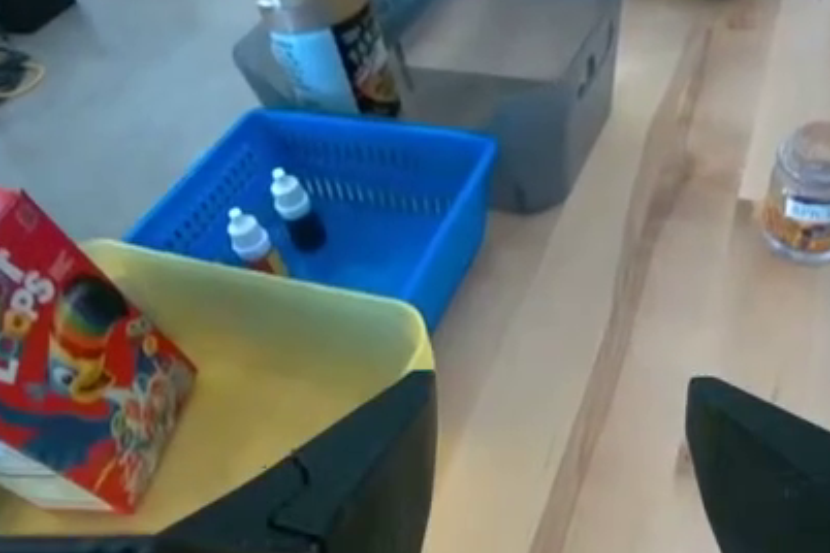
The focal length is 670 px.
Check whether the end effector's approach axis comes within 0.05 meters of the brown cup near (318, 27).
No
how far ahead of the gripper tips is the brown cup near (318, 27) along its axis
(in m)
0.27
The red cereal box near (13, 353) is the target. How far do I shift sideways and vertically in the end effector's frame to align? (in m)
left 0.18, down 0.04
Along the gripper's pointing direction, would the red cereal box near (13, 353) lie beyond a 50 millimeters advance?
Yes
